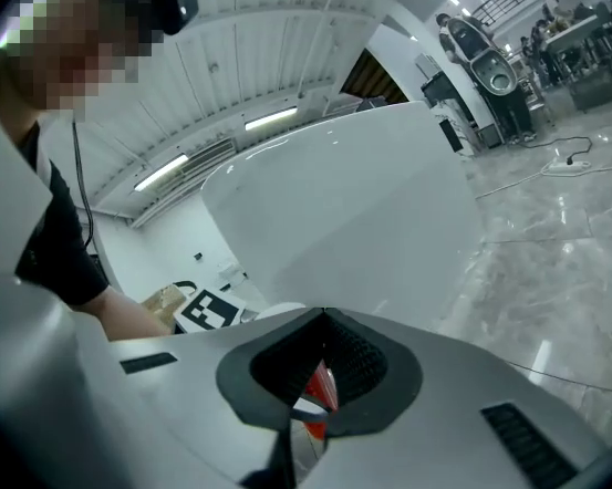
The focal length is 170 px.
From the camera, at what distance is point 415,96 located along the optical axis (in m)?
1.85

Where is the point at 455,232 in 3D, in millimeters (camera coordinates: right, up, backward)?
(456, 25, -397)

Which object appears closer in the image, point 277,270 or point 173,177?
point 277,270

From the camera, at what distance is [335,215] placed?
301mm

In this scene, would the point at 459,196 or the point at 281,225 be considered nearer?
the point at 281,225

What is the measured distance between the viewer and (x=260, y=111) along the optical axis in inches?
112.04

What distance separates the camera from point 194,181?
11.088 ft

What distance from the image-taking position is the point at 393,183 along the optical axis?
1.088ft

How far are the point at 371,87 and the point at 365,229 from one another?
479.1cm

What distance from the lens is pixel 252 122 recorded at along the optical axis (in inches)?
105.28

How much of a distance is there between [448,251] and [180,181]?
4628mm

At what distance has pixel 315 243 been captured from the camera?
11.57 inches

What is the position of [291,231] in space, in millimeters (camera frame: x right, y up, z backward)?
(-25, 21, -284)

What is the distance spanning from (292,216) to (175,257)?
15.811ft

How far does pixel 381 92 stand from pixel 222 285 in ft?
20.74

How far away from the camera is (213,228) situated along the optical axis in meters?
3.91

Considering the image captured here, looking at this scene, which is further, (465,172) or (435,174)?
(465,172)
